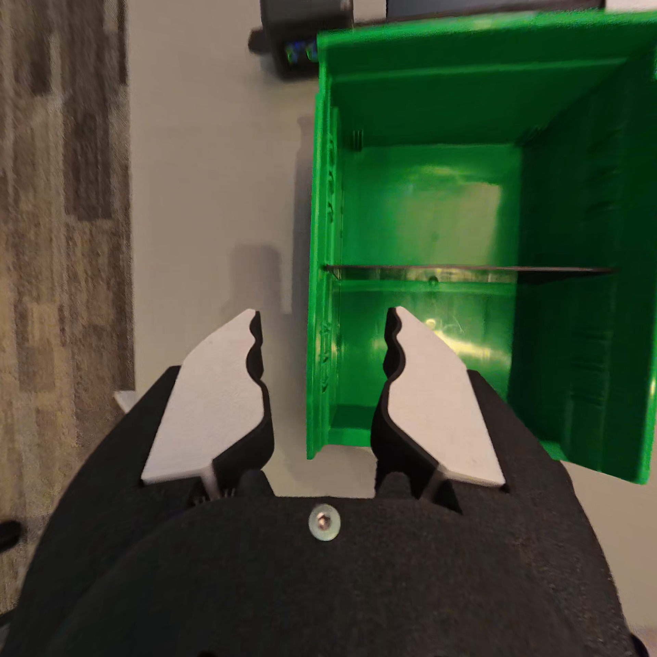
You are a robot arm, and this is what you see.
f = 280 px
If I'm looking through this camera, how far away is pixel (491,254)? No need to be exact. Around 27cm.
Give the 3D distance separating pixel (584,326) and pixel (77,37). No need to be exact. Around 182cm.
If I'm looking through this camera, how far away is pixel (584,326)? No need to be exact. Around 21cm.
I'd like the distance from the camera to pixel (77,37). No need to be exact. Around 106cm.
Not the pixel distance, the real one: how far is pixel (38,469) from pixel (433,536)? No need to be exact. Around 176cm.
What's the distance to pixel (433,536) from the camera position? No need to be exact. Around 5cm.
